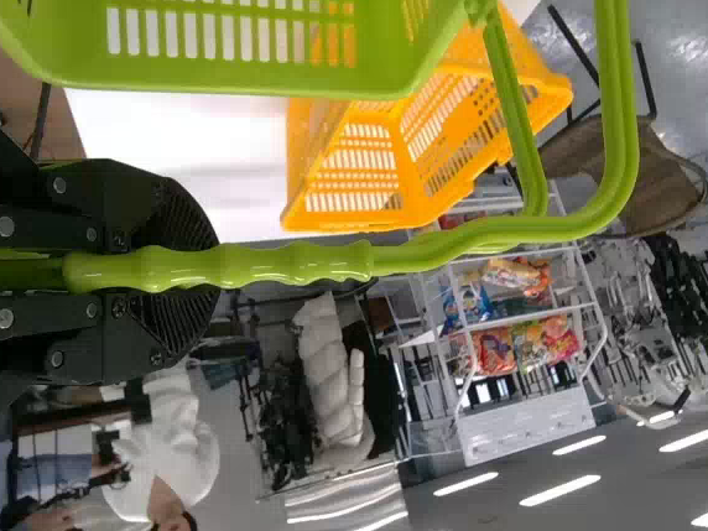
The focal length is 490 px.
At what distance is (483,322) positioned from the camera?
6.409 ft

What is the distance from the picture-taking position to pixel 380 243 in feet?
11.517

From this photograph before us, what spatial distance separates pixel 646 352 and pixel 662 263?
3.447ft

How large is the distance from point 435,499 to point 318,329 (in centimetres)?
517.7

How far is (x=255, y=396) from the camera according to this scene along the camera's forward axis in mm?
3803

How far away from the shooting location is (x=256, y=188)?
0.987 meters

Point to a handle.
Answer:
(300,263)

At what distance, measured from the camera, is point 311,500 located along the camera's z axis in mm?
3881

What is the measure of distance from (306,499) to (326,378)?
104.0 centimetres

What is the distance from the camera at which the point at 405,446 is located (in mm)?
4229

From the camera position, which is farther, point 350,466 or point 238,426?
point 238,426

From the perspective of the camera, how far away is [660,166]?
1.818m

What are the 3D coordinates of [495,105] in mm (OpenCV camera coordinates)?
(178, -201, 607)

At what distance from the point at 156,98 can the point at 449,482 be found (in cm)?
898.3

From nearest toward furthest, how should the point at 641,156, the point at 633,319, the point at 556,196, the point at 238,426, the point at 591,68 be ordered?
1. the point at 591,68
2. the point at 641,156
3. the point at 556,196
4. the point at 633,319
5. the point at 238,426

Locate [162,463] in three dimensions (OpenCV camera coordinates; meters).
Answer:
(-0.899, 0.934, 2.289)

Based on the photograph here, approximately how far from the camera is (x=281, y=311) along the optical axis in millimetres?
4140

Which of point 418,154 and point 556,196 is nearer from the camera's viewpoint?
point 418,154
